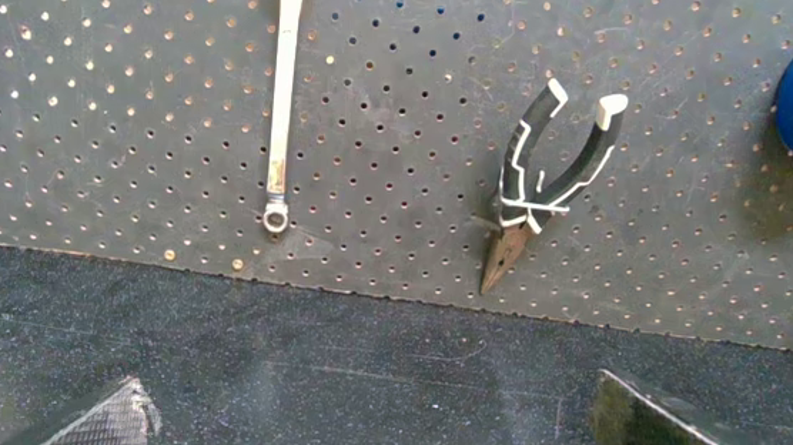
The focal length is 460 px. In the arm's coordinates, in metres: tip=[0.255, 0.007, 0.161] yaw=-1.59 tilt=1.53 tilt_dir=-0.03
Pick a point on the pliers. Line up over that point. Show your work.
Pliers: at (515, 196)
Going straight down, the gripper lands: below the picture
Gap right in the picture: about 0.093 m
Gap up in the picture: about 0.207 m
Picture right, in the arm's axes = (cos(yaw), sin(yaw)) = (cos(-1.59), sin(-1.59)) = (-0.019, -1.000)
Picture up, in the arm's axes = (-sin(yaw), cos(yaw)) = (1.000, -0.019)
Move = gap right * picture right + gap up * picture up = 0.093 * (-0.019, -1.000) + 0.207 * (1.000, -0.019) = (0.205, -0.097) m
New position = tip + move = (0.255, 0.007) + (0.205, -0.097) = (0.460, -0.090) m
Distance to move = sqrt(0.205^2 + (-0.097)^2) = 0.227 m
Lined up before moving (within 0.02 m)? 0.227 >= 0.02, so no
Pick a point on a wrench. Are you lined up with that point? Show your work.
Wrench: at (281, 103)
Going straight down, the gripper lands: below the picture
Gap right in the picture: about -0.065 m
Gap up in the picture: about 0.235 m
Picture right, in the arm's axes = (cos(yaw), sin(yaw)) = (cos(-1.59), sin(-1.59)) = (-0.019, -1.000)
Picture up, in the arm's axes = (-sin(yaw), cos(yaw)) = (1.000, -0.019)
Move = gap right * picture right + gap up * picture up = -0.065 * (-0.019, -1.000) + 0.235 * (1.000, -0.019) = (0.236, 0.061) m
New position = tip + move = (0.255, 0.007) + (0.236, 0.061) = (0.491, 0.068) m
Distance to move = sqrt(0.236^2 + 0.061^2) = 0.244 m
Lined up (within 0.02 m)? 0.244 >= 0.02, so no
